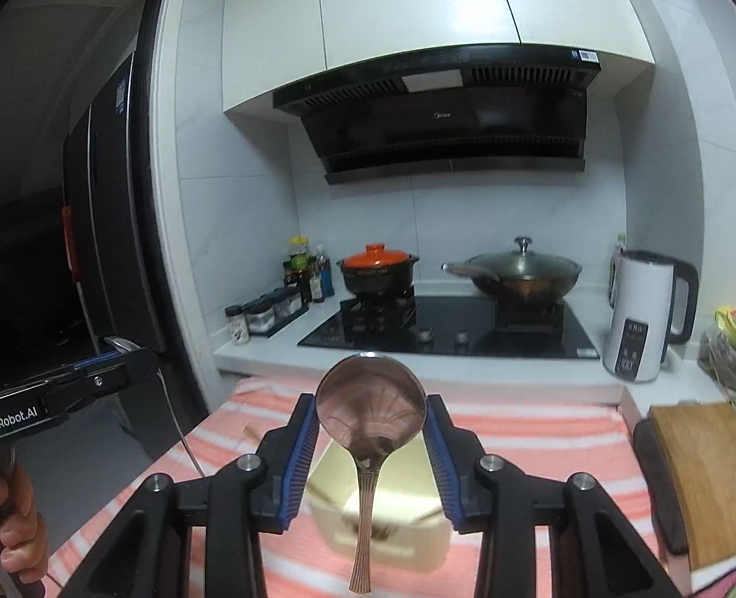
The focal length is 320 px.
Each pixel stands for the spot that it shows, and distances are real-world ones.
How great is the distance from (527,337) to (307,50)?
3.160 feet

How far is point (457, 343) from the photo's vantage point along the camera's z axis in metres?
0.736

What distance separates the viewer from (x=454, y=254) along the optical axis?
110.1 cm

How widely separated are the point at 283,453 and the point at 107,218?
121.2cm

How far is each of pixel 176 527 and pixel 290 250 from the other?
3.963ft

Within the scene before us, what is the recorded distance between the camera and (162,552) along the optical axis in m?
0.042

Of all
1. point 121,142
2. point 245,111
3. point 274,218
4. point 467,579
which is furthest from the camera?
point 274,218

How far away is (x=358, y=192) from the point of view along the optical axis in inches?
45.43

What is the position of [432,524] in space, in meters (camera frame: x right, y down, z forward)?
(0.060, 0.206, 0.236)

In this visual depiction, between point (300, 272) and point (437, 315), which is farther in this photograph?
point (300, 272)

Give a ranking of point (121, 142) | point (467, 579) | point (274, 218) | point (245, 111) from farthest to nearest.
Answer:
1. point (274, 218)
2. point (245, 111)
3. point (121, 142)
4. point (467, 579)

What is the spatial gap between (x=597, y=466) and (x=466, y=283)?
32.37 inches

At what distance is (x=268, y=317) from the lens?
93.3cm

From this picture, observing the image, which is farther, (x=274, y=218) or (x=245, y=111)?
(x=274, y=218)

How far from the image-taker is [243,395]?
703 mm

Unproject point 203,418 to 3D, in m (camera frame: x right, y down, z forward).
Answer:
(-0.519, 0.369, 0.856)

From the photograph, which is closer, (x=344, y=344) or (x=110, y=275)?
(x=344, y=344)

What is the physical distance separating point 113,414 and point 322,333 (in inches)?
87.49

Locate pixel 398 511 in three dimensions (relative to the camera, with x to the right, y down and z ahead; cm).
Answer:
(4.3, 29.5, 37.0)

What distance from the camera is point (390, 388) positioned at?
0.362ft

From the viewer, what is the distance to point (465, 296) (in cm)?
105.4

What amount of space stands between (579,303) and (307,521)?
986mm

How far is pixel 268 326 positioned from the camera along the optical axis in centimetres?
92.8
